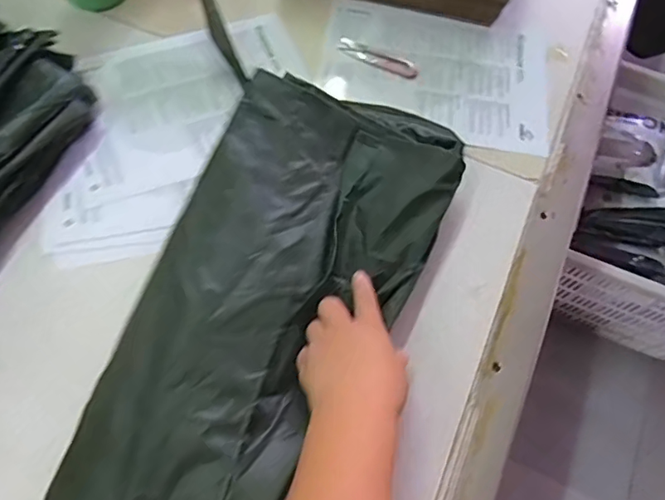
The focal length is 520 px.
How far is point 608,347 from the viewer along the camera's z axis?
1449 millimetres

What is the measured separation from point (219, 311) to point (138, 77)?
359 millimetres

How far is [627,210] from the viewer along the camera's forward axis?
1350 millimetres

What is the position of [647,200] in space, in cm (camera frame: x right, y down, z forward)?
(79.8, -12.5, 131.4)

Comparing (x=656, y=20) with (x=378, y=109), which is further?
(x=656, y=20)

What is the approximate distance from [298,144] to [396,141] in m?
0.10

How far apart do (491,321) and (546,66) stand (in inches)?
14.02

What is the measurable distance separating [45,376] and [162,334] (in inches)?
7.09

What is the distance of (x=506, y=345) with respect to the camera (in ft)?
1.67

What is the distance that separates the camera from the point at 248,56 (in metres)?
0.64

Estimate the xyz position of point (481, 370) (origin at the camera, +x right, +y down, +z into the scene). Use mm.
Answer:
(143, 115, 498)

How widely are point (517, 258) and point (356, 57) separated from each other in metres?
0.32

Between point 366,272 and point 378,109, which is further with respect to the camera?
point 378,109

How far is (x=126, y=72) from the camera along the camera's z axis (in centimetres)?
61.9

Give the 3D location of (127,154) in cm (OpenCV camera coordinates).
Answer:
(-22.8, -10.7, 57.7)

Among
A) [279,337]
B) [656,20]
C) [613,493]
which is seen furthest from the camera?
[613,493]

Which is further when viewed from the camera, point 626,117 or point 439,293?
point 626,117

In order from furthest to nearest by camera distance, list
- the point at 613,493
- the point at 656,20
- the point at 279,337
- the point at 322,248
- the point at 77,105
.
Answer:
the point at 613,493 > the point at 656,20 > the point at 77,105 > the point at 322,248 > the point at 279,337

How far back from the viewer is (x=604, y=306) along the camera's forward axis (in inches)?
50.26

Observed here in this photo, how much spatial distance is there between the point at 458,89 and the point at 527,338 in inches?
12.44

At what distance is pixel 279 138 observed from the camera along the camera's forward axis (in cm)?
51.0

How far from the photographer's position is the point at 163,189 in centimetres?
56.2

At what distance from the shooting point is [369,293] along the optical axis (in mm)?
463
